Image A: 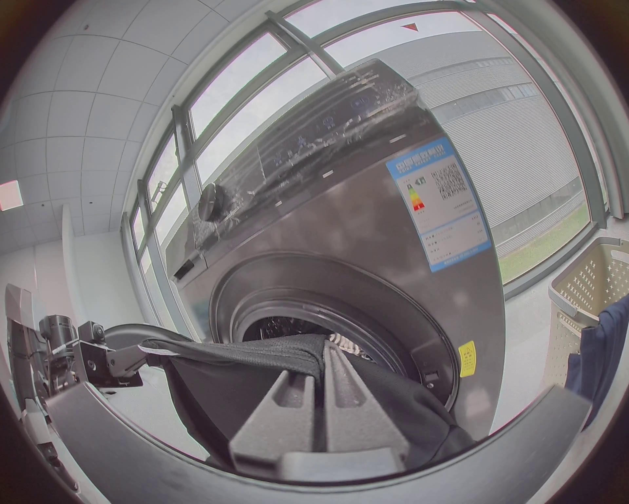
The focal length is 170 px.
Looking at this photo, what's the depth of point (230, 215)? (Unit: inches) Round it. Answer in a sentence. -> I'd estimate 8 in.
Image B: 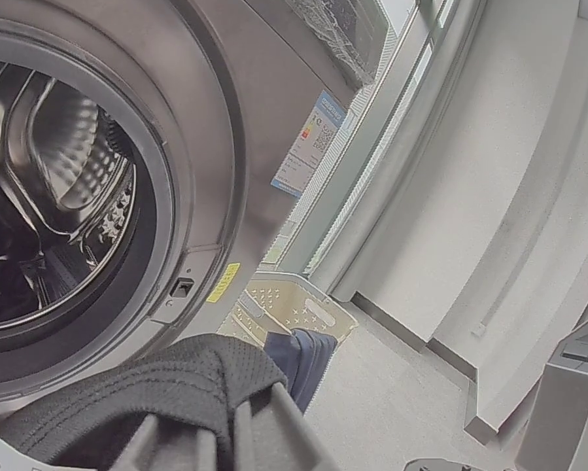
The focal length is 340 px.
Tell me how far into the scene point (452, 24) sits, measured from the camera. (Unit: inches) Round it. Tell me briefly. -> 78 in, roughly.
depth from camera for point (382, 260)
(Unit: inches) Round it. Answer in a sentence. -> The depth is 95 in.
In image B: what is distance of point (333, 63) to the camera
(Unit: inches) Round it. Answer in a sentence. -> I'd estimate 12 in.
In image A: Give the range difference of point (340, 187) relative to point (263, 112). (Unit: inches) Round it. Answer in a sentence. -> That's about -34 in.
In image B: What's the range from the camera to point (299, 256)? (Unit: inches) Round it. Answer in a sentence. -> That's 83 in.
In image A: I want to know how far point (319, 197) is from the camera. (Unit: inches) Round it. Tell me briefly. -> Roughly 7 in.
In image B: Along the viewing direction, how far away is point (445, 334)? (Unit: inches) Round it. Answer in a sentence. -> The camera is 97 in from point (445, 334).
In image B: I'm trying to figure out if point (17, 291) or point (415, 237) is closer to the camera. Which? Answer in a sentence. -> I'd say point (17, 291).
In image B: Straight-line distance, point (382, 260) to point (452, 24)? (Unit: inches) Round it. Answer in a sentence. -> That's roughly 66 in.
